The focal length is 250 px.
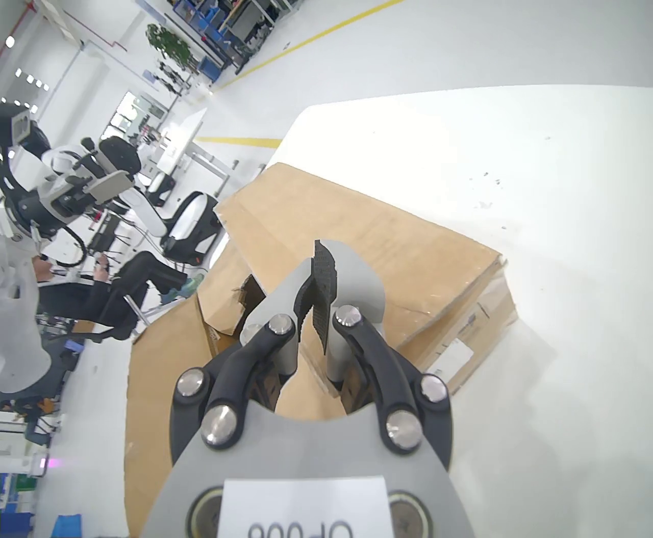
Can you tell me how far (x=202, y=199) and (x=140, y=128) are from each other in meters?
4.843

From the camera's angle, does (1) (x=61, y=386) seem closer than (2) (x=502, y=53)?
No

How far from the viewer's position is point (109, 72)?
16.109 feet

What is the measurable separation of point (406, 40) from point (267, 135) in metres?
1.443

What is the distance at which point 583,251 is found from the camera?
0.215 m

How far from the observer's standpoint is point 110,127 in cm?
495.6

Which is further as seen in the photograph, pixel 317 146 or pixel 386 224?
pixel 317 146

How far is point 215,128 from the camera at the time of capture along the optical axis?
3.965 m

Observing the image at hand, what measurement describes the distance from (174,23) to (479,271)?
6.577 m

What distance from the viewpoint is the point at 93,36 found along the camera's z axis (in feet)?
14.695

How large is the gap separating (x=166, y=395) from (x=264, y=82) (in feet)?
12.996

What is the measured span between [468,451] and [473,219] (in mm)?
253

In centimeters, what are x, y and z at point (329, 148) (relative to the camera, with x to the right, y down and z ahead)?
(2.5, -25.8, 56.5)

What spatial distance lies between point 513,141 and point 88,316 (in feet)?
7.409

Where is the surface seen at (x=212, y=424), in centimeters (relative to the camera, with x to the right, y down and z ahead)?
(-2.5, 3.8, 5.5)

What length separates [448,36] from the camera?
1.282m

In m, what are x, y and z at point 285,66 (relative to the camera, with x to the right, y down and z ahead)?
(-0.408, -2.370, 2.901)

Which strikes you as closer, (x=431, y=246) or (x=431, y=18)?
(x=431, y=246)

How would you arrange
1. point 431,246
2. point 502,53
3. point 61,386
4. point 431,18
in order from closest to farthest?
point 431,246 → point 502,53 → point 431,18 → point 61,386

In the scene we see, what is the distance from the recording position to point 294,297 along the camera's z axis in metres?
0.101

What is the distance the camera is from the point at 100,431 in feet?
7.759

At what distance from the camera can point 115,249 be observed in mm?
4018

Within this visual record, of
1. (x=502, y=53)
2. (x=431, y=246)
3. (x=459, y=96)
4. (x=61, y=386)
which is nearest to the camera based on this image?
(x=431, y=246)
